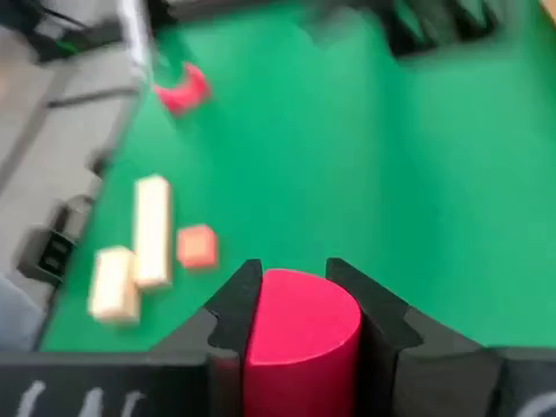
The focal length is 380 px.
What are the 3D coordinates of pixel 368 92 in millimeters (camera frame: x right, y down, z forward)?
(96, -125, 411)

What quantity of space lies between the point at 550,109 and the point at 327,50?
0.24 meters

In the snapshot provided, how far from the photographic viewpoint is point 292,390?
6.3 cm

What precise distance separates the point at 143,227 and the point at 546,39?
0.44 meters

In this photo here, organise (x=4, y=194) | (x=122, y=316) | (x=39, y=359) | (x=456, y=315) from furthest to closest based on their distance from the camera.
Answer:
(x=4, y=194) → (x=122, y=316) → (x=456, y=315) → (x=39, y=359)

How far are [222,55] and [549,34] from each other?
14.81 inches

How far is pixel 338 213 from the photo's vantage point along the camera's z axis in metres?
0.34

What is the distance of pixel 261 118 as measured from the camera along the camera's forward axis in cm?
43.5

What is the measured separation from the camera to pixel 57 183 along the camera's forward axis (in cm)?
177.7

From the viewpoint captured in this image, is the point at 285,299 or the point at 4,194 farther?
the point at 4,194

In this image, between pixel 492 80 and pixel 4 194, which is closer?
pixel 492 80

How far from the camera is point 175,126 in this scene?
0.47m

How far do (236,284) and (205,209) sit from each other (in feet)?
1.00

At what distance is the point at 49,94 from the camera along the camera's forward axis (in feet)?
7.59

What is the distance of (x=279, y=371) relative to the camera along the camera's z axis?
6.1 centimetres

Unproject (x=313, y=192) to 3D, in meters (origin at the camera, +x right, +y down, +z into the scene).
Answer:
(0.032, -0.015, 0.359)

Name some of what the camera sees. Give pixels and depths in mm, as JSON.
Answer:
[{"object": "small red cube", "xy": [195, 246], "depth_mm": 341}, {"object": "red block", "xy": [302, 328], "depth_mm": 70}]

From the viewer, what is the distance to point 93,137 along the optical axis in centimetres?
191.5
